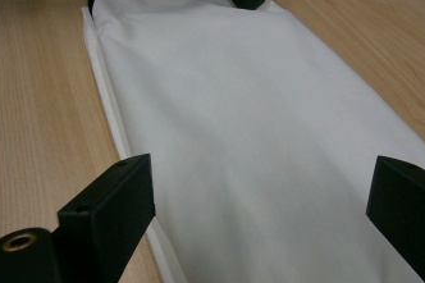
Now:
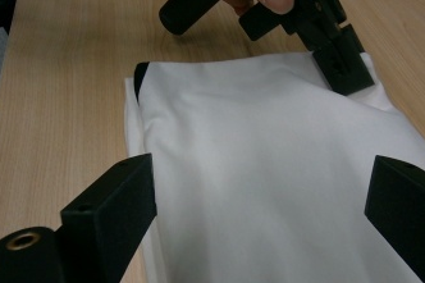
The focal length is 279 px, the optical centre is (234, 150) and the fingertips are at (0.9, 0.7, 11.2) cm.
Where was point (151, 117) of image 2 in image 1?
[102, 23]
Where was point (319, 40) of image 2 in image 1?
out of view
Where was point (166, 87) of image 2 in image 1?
[113, 7]
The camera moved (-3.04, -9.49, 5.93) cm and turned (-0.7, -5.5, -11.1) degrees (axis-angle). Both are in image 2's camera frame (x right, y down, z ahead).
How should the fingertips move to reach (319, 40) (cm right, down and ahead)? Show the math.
Same point in image 1: out of view, so can't triangulate
Estimated depth ≈ 15.3 cm
Right of the camera = (x − centre x) × depth / focal length = (319 − 234) × 15.3 / 279 = 4.7 cm
Down from the camera = (y − centre y) × depth / focal length = (40 − 150) × 15.3 / 279 = -6.0 cm
From the fingertips = (right, down, depth) − fingertips = (4.7, -6.0, 15.3) − (0.9, 0.7, 11.2) = (3.8, -6.7, 4.1) cm
Would closing now pinch that exact spot? no
